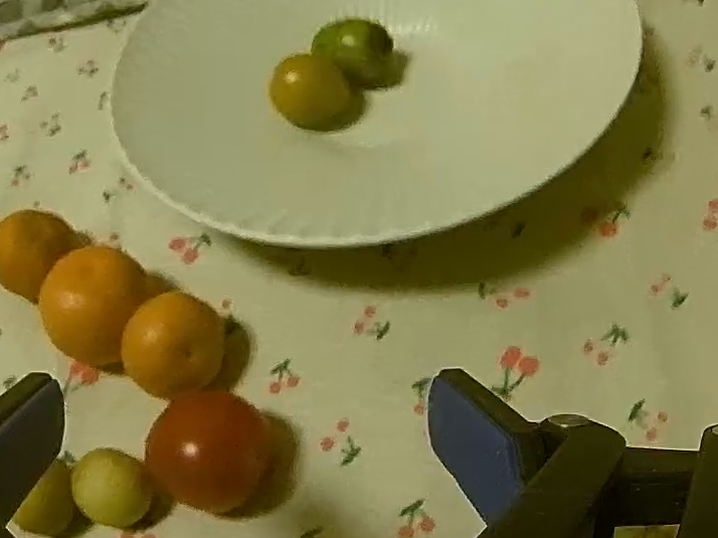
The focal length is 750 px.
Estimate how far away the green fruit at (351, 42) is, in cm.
31.1
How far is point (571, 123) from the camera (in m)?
0.233
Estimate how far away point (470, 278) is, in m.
0.244
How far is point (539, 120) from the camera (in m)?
0.250
